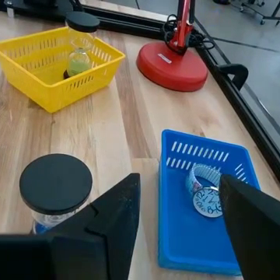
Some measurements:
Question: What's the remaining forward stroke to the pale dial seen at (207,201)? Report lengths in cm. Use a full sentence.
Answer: The forward distance from the fingertips along the gripper's pointing direction to the pale dial seen at (207,201) is 15.1 cm.

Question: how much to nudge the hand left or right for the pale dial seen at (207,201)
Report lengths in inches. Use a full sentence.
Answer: The left-right offset of the pale dial seen at (207,201) with respect to the end effector is 1.8 in right.

